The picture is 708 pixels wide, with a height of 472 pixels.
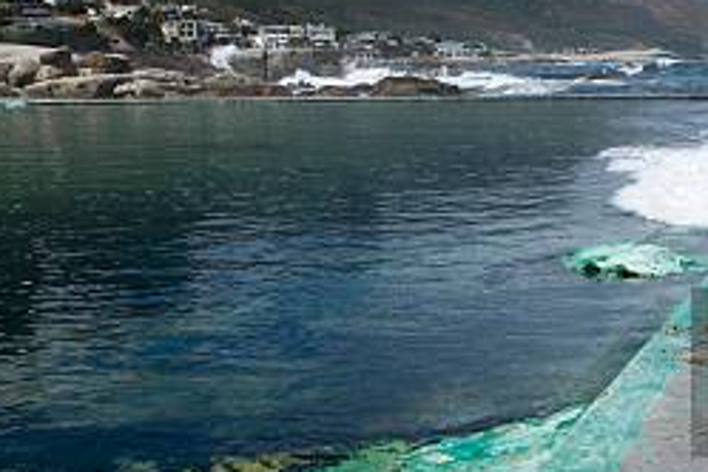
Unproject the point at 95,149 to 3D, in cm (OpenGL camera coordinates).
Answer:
(-886, 307, -4196)

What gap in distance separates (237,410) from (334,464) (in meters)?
1.96

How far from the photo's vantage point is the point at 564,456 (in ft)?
25.3

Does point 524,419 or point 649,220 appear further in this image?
point 649,220

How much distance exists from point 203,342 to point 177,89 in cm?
6788

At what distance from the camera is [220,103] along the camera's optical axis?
75.2 meters

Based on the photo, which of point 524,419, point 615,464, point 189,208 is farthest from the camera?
point 189,208

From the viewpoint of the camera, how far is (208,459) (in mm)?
10125

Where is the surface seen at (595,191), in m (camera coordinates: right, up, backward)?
(5.79, 1.05, -27.13)

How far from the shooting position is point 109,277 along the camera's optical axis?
1869cm

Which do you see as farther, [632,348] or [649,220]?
[649,220]

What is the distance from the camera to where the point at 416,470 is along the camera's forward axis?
9.47m

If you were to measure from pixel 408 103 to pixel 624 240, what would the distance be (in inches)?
2076

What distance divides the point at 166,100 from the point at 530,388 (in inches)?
2657

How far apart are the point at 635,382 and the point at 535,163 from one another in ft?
85.3

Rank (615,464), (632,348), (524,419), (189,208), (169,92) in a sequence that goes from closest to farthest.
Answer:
(615,464) < (524,419) < (632,348) < (189,208) < (169,92)

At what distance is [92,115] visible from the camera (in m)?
62.9

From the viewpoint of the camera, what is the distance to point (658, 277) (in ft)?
53.7

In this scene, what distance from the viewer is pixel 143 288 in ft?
58.1

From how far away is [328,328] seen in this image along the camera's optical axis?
47.9 feet

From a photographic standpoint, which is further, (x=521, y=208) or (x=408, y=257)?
(x=521, y=208)

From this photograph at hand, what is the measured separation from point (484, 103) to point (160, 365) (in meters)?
59.5

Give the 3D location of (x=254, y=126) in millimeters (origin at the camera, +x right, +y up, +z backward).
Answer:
(-4456, 5080, -54245)
